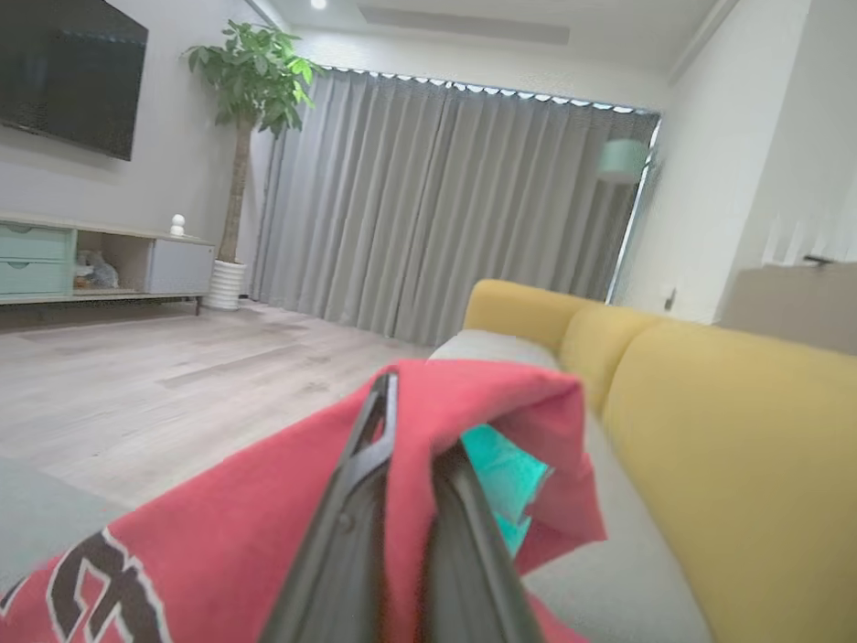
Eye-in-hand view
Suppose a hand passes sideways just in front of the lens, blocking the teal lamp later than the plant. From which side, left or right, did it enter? left
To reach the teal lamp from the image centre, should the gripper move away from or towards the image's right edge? towards
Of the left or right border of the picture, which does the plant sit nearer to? left
